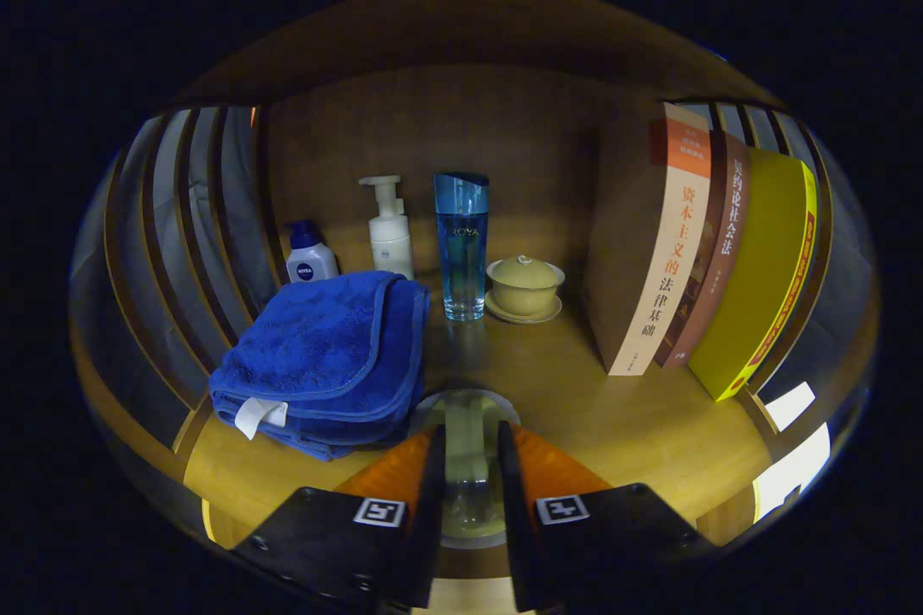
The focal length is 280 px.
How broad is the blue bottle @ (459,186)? roughly 0.047 m
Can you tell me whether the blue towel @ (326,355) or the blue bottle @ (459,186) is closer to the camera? The blue towel sits closer.
